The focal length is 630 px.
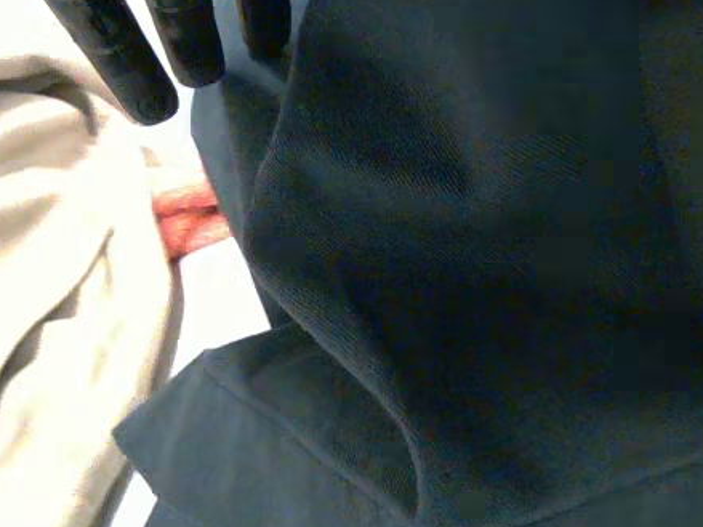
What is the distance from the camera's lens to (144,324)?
0.30 meters

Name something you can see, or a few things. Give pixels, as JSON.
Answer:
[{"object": "navy garment", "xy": [543, 231]}]

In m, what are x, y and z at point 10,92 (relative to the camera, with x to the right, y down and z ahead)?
(-0.170, -0.085, 0.321)

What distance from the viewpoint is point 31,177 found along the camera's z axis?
0.29m

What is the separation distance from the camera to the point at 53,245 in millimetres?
296

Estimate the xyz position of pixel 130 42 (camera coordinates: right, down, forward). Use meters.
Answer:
(-0.038, -0.038, 0.111)

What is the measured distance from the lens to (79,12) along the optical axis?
3.98 inches

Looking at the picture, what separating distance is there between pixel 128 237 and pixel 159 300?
0.112 feet

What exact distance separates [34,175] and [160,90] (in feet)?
0.66

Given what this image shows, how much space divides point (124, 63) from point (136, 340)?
0.20m

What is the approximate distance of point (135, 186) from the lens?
0.32 meters

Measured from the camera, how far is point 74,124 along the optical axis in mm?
338

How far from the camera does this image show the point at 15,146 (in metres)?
0.28

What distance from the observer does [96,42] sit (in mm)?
108

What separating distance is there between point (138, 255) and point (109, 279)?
18 mm
